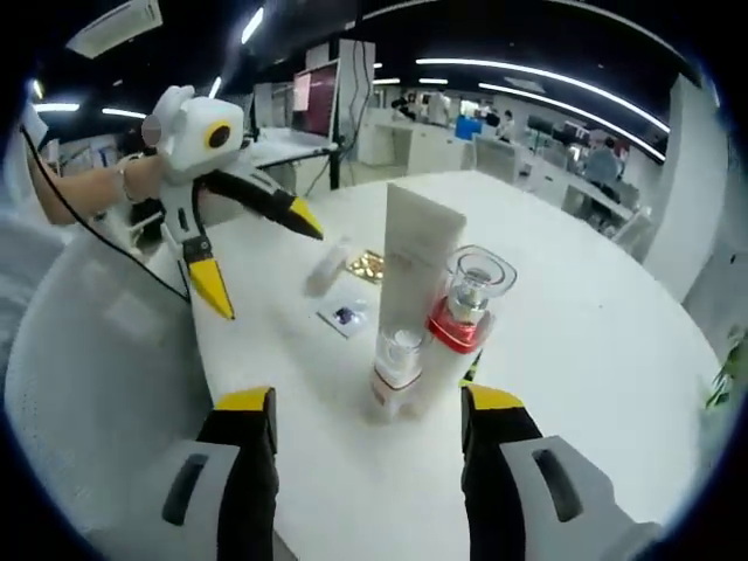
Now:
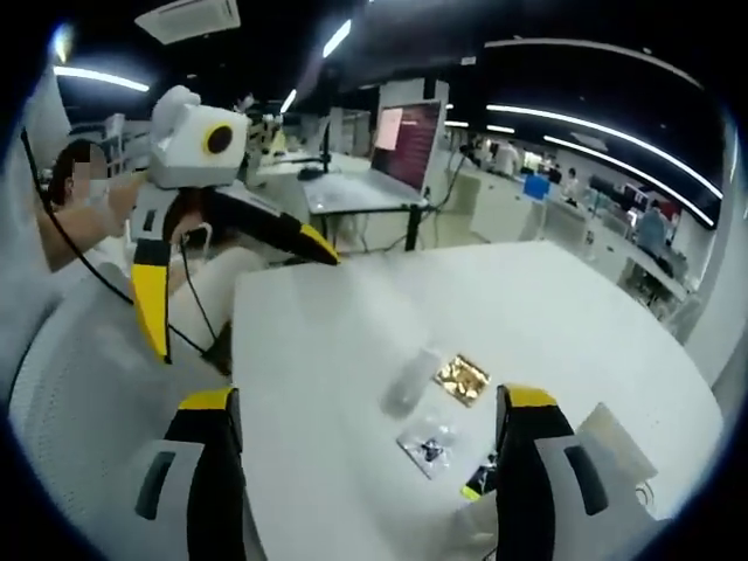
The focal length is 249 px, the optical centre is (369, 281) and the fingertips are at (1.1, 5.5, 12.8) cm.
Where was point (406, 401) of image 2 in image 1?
[321, 284]
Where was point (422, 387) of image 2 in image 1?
[335, 273]
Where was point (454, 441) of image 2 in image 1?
[364, 308]
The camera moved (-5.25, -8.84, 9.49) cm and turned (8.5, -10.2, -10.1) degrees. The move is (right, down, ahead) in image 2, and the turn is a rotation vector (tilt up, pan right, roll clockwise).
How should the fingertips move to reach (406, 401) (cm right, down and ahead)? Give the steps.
In image 1: (321, 284)
Lens distortion: too large to triangulate
Estimated depth ≈ 24.1 cm
Right of the camera ≈ 3.9 cm
Down from the camera ≈ 12.8 cm
Offset = (right, down, depth) - fingertips = (3.9, 12.8, 24.1) - (1.1, 5.5, 12.8) = (2.8, 7.3, 11.3) cm
Between the fingers? no
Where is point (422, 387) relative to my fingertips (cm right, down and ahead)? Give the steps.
In image 1: (335, 273)
Lens distortion: too large to triangulate
Estimated depth ≈ 25.8 cm
Right of the camera ≈ 6.0 cm
Down from the camera ≈ 12.0 cm
Offset = (right, down, depth) - fingertips = (6.0, 12.0, 25.8) - (1.1, 5.5, 12.8) = (4.9, 6.5, 13.0) cm
Between the fingers? no
